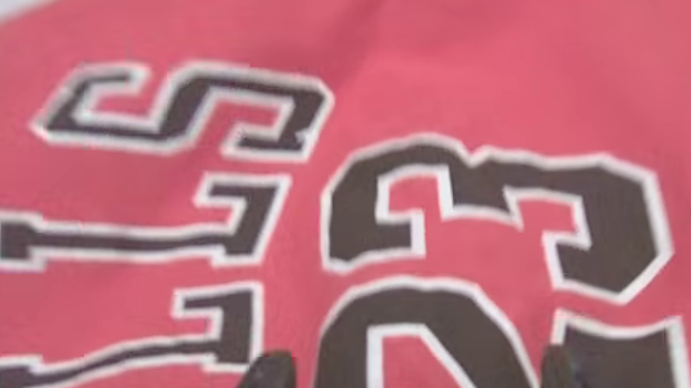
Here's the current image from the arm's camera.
- Using depth, how far is the red jersey at 494,39 from pixel 554,139? Give it in cm. Leave out the unit.
= 4.0
- Depth estimate for pixel 234,22, please. Give it in cm. Leave out the unit.
= 17.9
- Please compute the straight-line distance between pixel 511,70 and pixel 240,168. Give it in cm. Leave out the unit.
= 7.7
- Pick the farther one: the red jersey at 494,39 or pixel 238,242.
= red jersey at 494,39
- Pixel 240,168 further away than pixel 462,228? True or false?
= true
- Tell me how far into the scene pixel 554,139 sits, measured from the camera. Give it in cm. Leave out the unit.
= 15.7
- Would you say pixel 619,97 lies more than 40 cm from where the camera is? True or false?
= false
